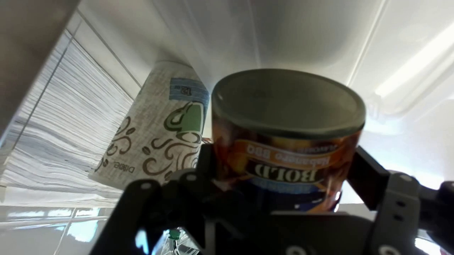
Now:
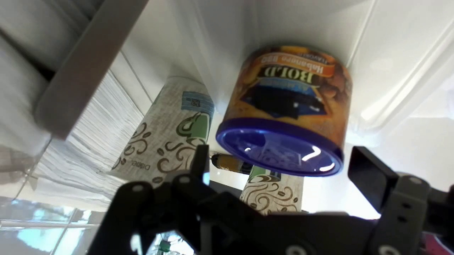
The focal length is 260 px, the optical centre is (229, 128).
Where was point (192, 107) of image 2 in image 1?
[181, 96]
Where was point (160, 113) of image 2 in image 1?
[146, 105]
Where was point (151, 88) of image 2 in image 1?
[140, 75]
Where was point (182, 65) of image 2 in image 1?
[167, 47]
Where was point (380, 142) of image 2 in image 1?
[404, 128]
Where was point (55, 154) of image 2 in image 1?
[26, 158]
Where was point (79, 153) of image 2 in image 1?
[61, 153]
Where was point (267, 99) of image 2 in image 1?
moved
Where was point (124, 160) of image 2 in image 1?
[106, 161]
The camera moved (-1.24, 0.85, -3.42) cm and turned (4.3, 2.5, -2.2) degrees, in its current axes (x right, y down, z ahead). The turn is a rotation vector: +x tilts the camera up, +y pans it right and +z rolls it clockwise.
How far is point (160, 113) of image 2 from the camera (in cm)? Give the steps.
In image 1: (146, 105)
Lens distortion: small
Without the rotation = (146, 105) rotated by (-4.3, -2.5, 2.2) degrees = (134, 121)
Shift in x = 134 - 160 = -26 px
Pixels from centre = 134 - 229 = -95 px
Depth = (focal length × move right - pixels from centre × move ahead) / shift = (260 × (-1.24) - (-95) × (-3.42)) / (-26) = (-322.4 - 324.9) / (-26) = -647.3 / (-26) = 24.9 cm
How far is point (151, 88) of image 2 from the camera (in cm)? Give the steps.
In image 1: (140, 75)
Lens distortion: small
Without the rotation = (140, 75) rotated by (-4.3, -2.5, 2.2) degrees = (130, 91)
Shift in x = 130 - 151 = -21 px
Pixels from centre = 130 - 229 = -99 px
Depth = (focal length × move right - pixels from centre × move ahead) / shift = (260 × (-1.24) - (-99) × (-3.42)) / (-21) = (-322.4 - 338.58) / (-21) = -660.98 / (-21) = 31.5 cm
